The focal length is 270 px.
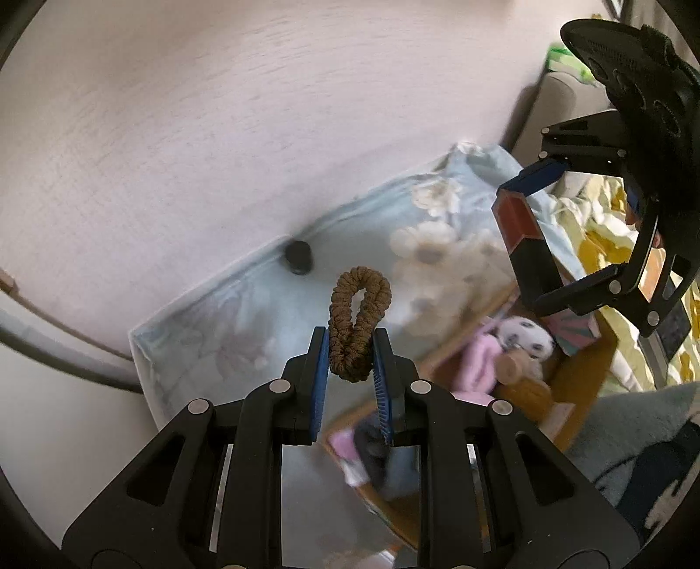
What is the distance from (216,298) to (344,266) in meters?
0.18

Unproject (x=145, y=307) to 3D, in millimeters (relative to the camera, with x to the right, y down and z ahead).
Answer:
(-271, 33, 285)

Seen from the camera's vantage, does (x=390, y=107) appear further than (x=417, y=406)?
Yes

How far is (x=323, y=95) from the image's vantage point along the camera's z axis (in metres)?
0.21

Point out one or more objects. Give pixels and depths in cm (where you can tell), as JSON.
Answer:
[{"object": "floral cloth", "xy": [245, 315], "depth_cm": 32.7}, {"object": "tube", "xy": [523, 237]}, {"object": "box", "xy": [582, 381]}, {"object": "pale wall", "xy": [219, 110], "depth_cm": 16.8}, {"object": "brown hair scrunchie", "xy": [359, 320]}, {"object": "small black cap", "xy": [299, 258], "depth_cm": 34.2}]

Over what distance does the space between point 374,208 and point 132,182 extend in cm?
33.3

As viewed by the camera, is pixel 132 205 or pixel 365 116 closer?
pixel 132 205

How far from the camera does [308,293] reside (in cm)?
34.3

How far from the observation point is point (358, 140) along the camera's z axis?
28.6cm

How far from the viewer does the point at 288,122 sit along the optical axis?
21.6 centimetres

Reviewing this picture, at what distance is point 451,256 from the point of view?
0.38 meters

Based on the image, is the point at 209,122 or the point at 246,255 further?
the point at 246,255

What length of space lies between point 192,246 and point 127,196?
0.10 metres

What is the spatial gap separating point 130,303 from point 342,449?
31.0 cm

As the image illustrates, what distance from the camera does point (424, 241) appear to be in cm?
38.5

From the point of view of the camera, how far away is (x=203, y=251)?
0.28m

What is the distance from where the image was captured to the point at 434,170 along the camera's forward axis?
42.8cm

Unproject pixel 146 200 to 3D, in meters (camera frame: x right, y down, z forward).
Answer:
(-0.190, -0.078, 0.192)
